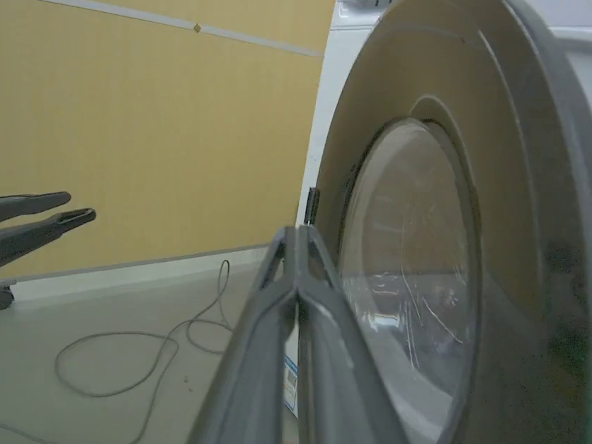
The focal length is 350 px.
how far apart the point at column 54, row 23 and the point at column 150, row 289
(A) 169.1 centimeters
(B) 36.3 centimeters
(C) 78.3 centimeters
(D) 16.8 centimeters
C
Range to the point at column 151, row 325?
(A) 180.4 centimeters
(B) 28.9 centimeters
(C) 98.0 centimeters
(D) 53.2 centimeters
C
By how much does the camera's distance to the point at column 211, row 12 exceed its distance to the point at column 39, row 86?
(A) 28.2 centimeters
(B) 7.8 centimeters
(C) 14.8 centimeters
C
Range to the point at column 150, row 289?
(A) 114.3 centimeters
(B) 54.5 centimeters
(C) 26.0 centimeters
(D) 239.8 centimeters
A
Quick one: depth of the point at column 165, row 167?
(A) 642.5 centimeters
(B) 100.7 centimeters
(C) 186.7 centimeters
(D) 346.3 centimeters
B
